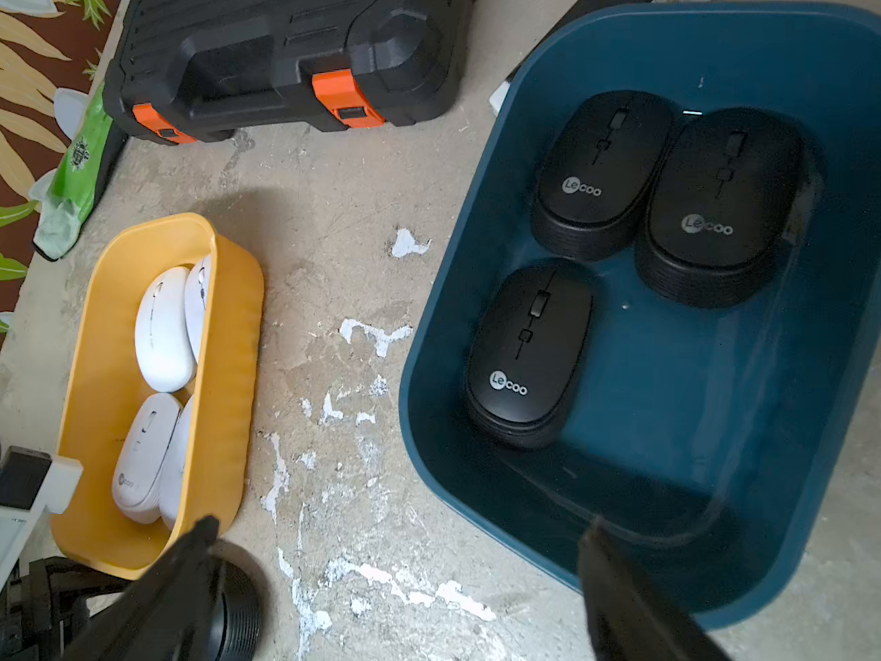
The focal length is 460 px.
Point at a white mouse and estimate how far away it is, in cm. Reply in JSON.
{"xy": [167, 362], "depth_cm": 38.9}
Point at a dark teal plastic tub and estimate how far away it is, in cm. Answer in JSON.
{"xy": [698, 447], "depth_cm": 22.5}
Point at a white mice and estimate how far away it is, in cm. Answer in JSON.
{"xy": [144, 456], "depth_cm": 37.5}
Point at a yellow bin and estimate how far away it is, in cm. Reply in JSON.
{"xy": [112, 544], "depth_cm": 35.4}
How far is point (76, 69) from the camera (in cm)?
67.9
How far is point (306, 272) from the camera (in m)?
0.38
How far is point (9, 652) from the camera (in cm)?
26.5
